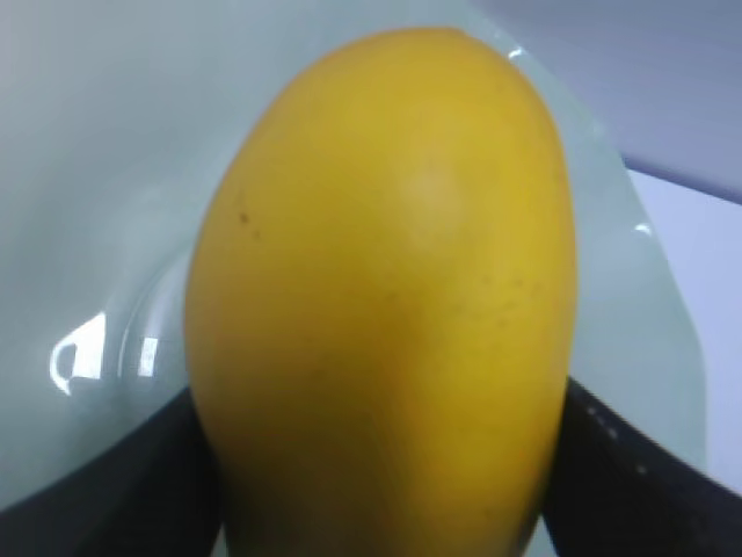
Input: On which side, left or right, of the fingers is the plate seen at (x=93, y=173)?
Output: left
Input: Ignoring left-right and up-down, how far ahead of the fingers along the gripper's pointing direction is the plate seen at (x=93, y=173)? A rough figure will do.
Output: about 0.05m
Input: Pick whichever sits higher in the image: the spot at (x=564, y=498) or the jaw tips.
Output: the jaw tips
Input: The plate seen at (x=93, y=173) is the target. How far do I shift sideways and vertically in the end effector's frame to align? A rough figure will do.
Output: left 0.08m and up 0.04m
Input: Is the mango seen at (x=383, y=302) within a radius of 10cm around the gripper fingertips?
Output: yep
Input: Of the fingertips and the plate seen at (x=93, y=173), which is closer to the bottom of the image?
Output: the fingertips
